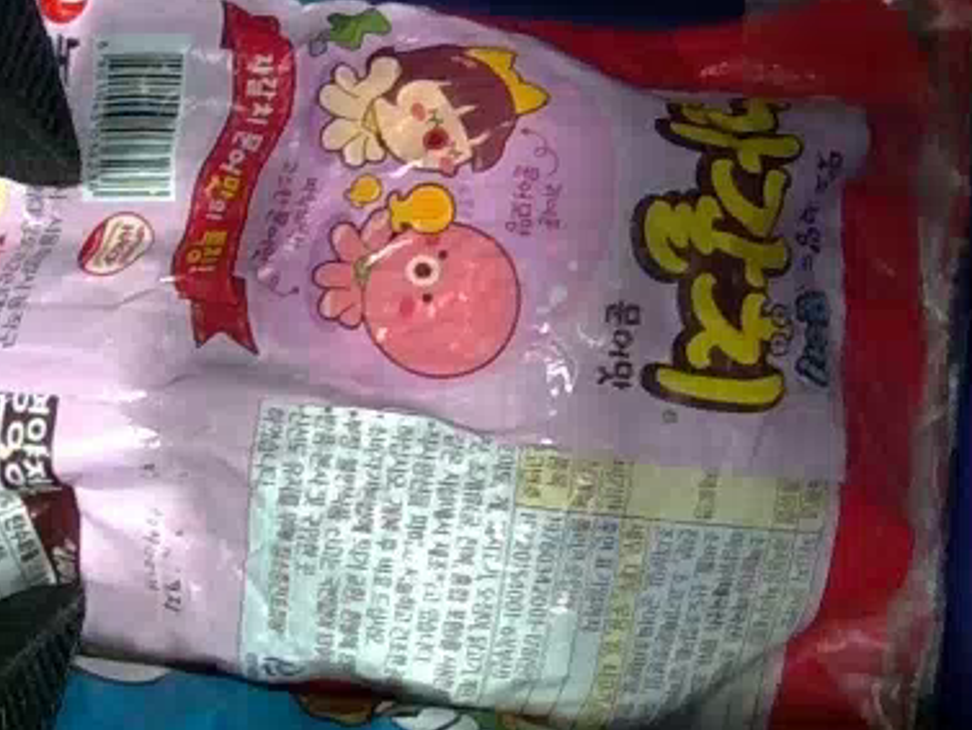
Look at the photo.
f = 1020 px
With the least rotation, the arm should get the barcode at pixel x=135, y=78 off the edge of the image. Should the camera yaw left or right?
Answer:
right
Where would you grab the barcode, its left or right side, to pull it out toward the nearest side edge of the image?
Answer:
left
